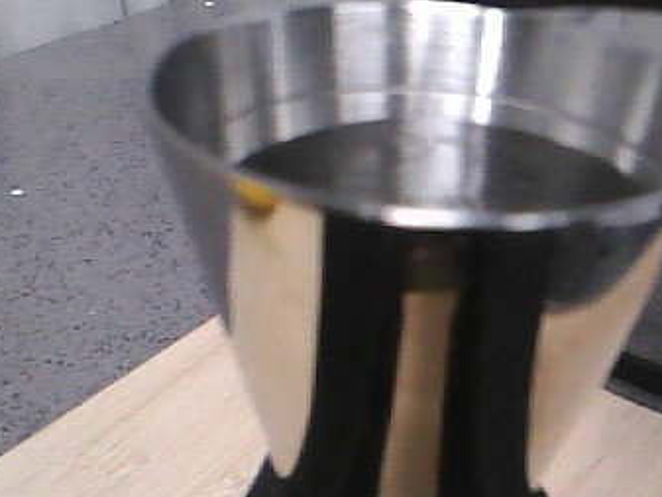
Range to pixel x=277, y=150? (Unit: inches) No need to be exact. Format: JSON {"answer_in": 4}
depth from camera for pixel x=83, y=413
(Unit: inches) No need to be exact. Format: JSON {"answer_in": 12}
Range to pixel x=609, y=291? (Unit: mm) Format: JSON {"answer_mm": 67}
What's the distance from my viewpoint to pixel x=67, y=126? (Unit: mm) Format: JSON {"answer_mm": 530}
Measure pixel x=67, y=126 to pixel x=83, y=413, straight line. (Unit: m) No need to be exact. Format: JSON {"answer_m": 0.27}
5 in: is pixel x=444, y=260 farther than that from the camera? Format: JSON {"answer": false}
